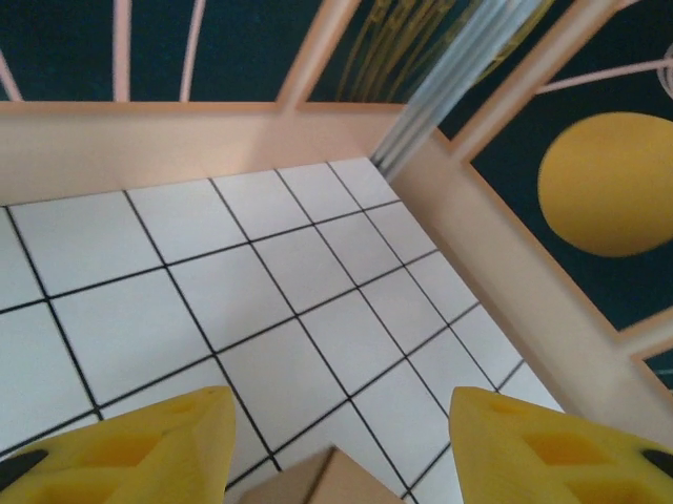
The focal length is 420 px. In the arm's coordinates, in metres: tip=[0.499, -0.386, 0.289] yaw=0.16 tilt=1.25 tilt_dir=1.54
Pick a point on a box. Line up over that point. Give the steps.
Box: pixel (328, 478)
Going straight down, the gripper lands: below the picture
Error right in the picture ≈ 0.065 m
Error up in the picture ≈ 0.019 m
Picture right, in the arm's axes = (cos(yaw), sin(yaw)) = (cos(0.16), sin(0.16)) = (0.987, 0.159)
Picture up, in the arm's axes = (-sin(yaw), cos(yaw)) = (-0.159, 0.987)
Move = error right × picture right + error up × picture up = 0.065 × (0.987, 0.159) + 0.019 × (-0.159, 0.987) = (0.061, 0.029) m
Target = tip + move = (0.499, -0.386) + (0.061, 0.029) = (0.560, -0.357) m
Distance to move = √(0.061² + 0.029²) = 0.068 m
Lined up before moving (within 0.02 m)? 0.068 ≥ 0.02, so no
